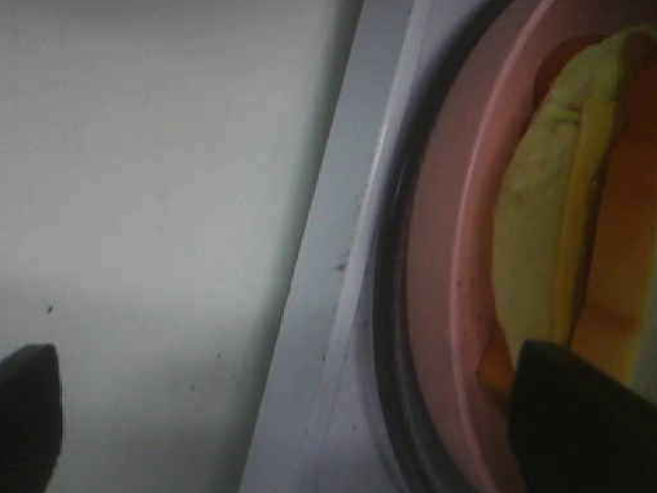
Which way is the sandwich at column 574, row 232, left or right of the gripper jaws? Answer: right
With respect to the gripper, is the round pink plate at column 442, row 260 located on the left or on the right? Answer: right
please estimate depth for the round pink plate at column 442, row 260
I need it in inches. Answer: ~7.2 inches
